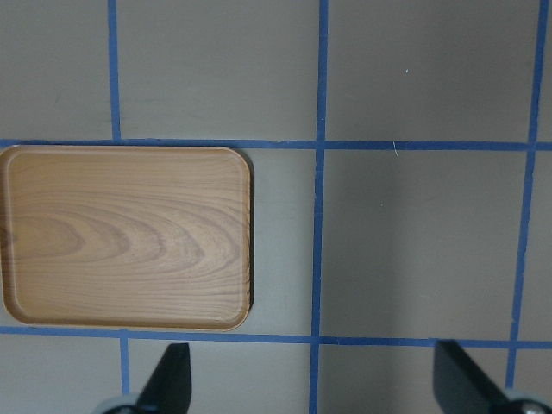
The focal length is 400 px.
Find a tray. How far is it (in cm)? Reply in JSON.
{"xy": [123, 236], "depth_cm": 49.1}
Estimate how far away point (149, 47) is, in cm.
46.4
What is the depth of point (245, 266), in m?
0.489
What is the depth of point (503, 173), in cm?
46.6
